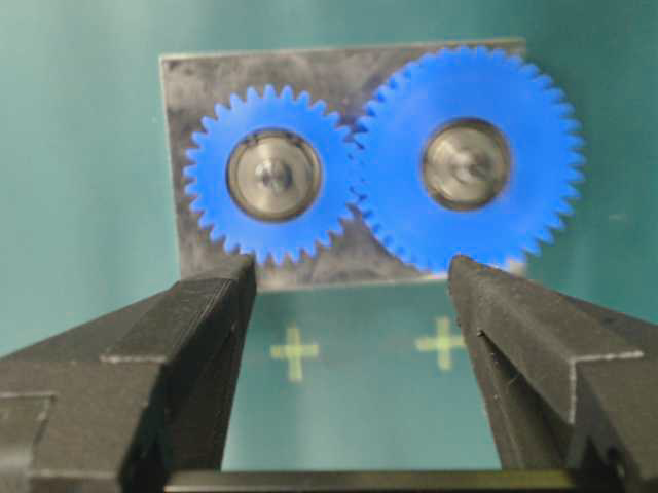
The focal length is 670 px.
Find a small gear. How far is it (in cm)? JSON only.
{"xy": [272, 175], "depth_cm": 22.5}
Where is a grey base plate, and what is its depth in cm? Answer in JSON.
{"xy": [186, 83], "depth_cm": 27.0}
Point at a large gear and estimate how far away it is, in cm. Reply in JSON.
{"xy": [464, 165], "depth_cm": 23.3}
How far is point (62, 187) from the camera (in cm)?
29.9
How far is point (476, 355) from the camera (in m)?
0.137
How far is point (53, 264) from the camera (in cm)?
30.5
